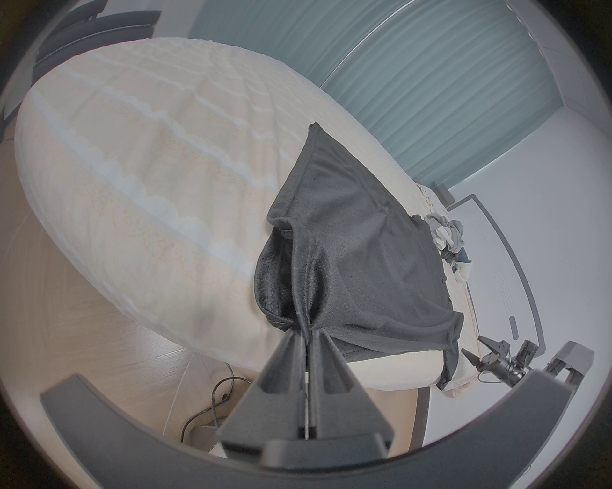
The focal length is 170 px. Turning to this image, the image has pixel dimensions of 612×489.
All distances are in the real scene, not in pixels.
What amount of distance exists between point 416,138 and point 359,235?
1.788m

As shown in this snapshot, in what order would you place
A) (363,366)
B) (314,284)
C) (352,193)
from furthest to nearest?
(352,193) > (363,366) > (314,284)

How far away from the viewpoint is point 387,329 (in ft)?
0.532

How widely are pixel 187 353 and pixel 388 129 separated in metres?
2.007

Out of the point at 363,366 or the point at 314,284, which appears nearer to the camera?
the point at 314,284

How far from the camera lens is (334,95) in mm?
1162

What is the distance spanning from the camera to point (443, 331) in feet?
0.901

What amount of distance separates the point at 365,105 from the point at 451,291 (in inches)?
62.36

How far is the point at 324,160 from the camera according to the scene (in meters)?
0.247

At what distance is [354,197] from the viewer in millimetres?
246

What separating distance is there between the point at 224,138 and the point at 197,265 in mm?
136

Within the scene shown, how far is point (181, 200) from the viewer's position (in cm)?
9.7

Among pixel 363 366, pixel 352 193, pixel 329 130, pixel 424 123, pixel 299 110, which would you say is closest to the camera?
pixel 363 366

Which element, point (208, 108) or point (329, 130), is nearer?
point (208, 108)

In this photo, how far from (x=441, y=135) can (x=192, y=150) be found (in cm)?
201.4

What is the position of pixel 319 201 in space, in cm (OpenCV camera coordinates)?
(1.6, -4.8, 18.4)

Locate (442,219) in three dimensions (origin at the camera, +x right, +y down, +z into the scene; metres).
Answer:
(0.624, -0.113, 0.618)

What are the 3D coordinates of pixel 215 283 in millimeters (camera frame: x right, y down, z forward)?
(-56, 24, 94)

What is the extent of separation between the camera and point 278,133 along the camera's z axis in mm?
213

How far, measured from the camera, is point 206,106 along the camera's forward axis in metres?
0.148

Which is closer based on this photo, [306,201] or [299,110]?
[306,201]

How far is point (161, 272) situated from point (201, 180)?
0.074 meters

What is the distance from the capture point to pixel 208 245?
9.9 centimetres
